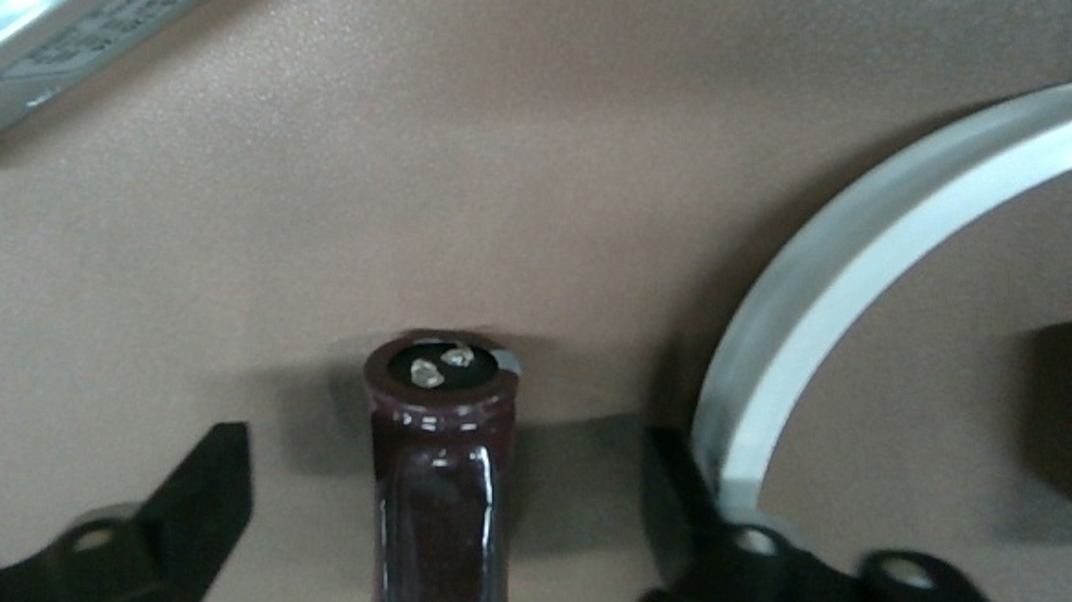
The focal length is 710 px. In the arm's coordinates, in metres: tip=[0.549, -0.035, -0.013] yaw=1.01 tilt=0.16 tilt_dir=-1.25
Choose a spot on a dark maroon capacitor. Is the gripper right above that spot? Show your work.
Dark maroon capacitor: pixel (441, 487)
Going straight down, the gripper lands at: (445, 469)
Gap right in the image ≈ 0.005 m
Gap up in the image ≈ 0.017 m (measured in the arm's xy plane; from this camera angle, the point appears below the landing spot)
Image right, in the arm's axes = (cos(yaw), sin(yaw)) = (cos(1.01), sin(1.01)) = (0.532, 0.847)
Image up, in the arm's axes = (-sin(yaw), cos(yaw)) = (-0.847, 0.532)
Move = gap right × image right + gap up × image up = 0.005 × (0.532, 0.847) + 0.017 × (-0.847, 0.532) = (-0.012, 0.013) m
Target = tip + move = (0.549, -0.035) + (-0.012, 0.013) = (0.537, -0.022) m
Length of the move = √((-0.012)² + 0.013²) = 0.018 m
Lined up (within 0.02 m)? 0.018 < 0.02, so yes
